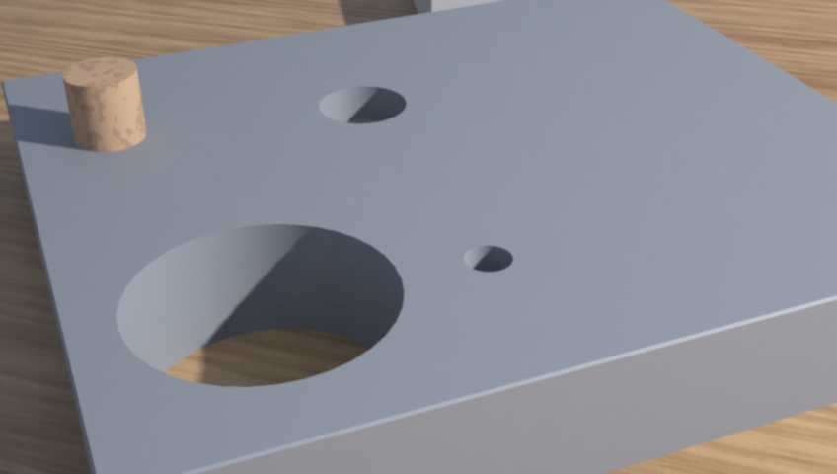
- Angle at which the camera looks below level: 32 deg
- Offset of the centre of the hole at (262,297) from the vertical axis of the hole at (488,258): 4.6 cm
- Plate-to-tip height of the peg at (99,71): 1.7 cm
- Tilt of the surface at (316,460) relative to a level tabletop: 90 deg
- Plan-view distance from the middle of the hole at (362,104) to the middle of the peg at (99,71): 6.2 cm
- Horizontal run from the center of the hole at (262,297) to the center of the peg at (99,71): 8.3 cm
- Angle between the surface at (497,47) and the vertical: 90 deg
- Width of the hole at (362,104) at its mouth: 2.2 cm
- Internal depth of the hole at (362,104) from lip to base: 0.9 cm
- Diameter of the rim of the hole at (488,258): 1.0 cm
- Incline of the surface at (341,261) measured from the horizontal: 90 deg
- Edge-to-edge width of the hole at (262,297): 5.4 cm
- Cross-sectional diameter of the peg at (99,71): 1.7 cm
